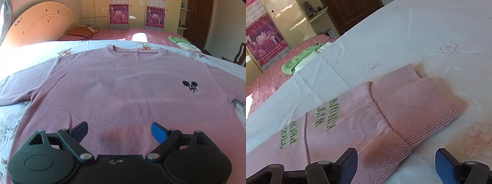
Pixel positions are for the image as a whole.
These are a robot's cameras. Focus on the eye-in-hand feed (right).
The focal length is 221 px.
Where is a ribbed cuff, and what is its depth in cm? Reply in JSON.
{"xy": [414, 102], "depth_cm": 20.9}
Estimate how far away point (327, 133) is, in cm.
22.3
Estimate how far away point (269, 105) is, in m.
0.37
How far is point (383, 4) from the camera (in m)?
3.21
